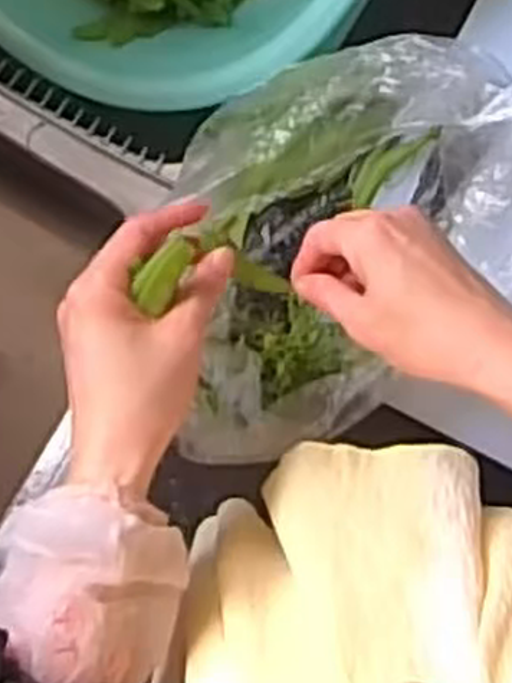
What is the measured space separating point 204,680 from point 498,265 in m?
0.308

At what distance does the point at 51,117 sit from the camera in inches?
29.83

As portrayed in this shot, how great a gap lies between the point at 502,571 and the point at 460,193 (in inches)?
9.98

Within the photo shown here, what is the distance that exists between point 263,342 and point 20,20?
295 millimetres

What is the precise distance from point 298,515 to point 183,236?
149 mm

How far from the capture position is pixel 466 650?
17.92 inches

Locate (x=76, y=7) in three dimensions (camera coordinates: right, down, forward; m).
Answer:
(-0.128, -0.240, 0.789)

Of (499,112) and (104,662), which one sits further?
(499,112)

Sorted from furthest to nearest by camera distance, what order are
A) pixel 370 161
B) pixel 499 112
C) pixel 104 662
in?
pixel 370 161, pixel 499 112, pixel 104 662

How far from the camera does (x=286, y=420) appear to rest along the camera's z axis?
0.619 meters

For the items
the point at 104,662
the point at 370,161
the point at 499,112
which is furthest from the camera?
the point at 370,161

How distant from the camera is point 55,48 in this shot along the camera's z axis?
0.768 meters

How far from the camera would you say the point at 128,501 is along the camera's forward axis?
0.517 metres

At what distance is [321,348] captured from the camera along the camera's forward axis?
676mm

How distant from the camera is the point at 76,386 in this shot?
21.36 inches

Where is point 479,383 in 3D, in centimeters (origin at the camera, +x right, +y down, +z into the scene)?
(10.4, 1.9, 50.9)

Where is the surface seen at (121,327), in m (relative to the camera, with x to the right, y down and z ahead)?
(-0.063, -0.008, 0.533)

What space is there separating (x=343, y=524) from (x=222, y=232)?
237 mm

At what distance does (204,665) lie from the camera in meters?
0.510

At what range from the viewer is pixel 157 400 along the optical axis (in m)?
0.534

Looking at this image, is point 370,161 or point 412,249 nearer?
point 412,249

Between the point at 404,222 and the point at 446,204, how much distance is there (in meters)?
0.141
